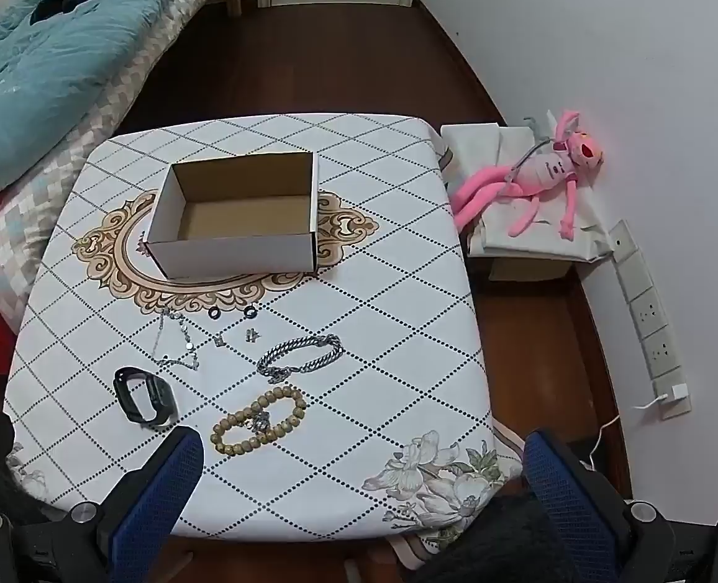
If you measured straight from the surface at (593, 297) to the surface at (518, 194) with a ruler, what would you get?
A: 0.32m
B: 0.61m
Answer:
A
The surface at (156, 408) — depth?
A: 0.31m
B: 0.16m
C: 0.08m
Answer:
A
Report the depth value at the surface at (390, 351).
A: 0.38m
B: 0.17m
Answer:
A
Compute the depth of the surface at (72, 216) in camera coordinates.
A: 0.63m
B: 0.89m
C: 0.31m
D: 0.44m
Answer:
D
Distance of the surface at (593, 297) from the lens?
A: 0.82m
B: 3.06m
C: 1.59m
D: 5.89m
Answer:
A
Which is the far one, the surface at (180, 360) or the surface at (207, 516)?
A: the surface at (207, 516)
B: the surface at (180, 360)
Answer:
B
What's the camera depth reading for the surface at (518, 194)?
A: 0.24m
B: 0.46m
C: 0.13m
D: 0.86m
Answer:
D
